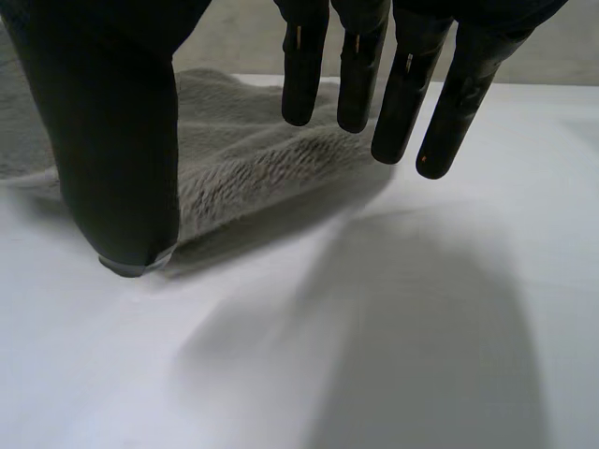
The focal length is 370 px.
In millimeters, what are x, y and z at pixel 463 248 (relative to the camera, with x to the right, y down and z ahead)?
(83, 13, 182)

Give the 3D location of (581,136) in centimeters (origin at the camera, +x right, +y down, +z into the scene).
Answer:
(25.4, -7.6, 32.5)

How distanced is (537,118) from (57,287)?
1.447ft

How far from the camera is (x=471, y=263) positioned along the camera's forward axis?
0.171 meters

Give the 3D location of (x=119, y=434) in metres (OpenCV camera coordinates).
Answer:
(-0.052, 0.063, 0.107)

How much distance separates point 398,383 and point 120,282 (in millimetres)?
125

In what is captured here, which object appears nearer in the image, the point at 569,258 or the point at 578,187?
the point at 569,258

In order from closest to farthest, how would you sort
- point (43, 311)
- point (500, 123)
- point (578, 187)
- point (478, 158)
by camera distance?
point (43, 311) < point (578, 187) < point (478, 158) < point (500, 123)

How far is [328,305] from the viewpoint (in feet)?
0.495

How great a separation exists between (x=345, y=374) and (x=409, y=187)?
0.155 metres

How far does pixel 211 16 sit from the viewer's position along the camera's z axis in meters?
0.743

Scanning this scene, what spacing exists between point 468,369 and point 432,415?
0.023 meters

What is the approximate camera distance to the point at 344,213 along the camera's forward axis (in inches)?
8.57

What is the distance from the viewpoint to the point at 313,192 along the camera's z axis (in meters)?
0.242

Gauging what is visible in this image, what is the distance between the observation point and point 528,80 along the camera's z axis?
57.3cm

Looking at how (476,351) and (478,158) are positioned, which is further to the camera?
(478,158)

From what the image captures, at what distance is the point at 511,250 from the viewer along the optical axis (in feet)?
0.588

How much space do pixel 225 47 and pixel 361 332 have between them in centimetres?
76.5

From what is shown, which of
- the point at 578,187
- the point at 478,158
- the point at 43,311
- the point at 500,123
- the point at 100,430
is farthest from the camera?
the point at 500,123

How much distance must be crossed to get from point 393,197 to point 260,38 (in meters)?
0.613

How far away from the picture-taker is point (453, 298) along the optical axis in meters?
0.151

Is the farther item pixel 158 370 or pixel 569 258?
pixel 569 258

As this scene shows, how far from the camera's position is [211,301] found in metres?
0.155
